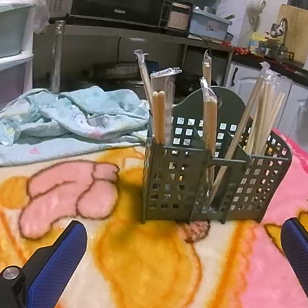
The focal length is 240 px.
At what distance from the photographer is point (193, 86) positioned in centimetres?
137.6

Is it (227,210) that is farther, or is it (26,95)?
(26,95)

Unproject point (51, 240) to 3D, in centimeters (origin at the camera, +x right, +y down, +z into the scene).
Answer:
(-11.8, 9.6, 24.2)

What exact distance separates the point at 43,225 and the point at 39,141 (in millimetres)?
208

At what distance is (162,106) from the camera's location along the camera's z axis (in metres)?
0.196

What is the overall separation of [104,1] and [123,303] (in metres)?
0.792

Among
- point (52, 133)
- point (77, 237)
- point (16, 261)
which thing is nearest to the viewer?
point (77, 237)

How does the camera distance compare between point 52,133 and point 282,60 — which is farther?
point 282,60

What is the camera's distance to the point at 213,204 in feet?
0.997

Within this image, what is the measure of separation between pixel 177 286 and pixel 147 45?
1399mm

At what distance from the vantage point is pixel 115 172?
37.3cm

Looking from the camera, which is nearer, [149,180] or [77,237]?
[77,237]

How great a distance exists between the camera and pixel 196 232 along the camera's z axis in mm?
283

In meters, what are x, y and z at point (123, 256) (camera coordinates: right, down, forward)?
(-0.035, 0.109, 0.241)

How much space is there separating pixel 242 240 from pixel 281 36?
5.734 ft

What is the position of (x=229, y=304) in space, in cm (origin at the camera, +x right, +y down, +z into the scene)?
(7.2, 15.1, 19.7)

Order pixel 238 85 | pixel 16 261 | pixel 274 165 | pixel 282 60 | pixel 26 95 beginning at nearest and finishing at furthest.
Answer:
pixel 16 261
pixel 274 165
pixel 26 95
pixel 238 85
pixel 282 60

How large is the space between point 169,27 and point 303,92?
34.32 inches

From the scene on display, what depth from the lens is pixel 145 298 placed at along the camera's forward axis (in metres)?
0.199

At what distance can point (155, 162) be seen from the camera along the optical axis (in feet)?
0.827

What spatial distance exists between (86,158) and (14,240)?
195 millimetres

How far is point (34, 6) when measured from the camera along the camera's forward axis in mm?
520

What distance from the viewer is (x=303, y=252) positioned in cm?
7.8
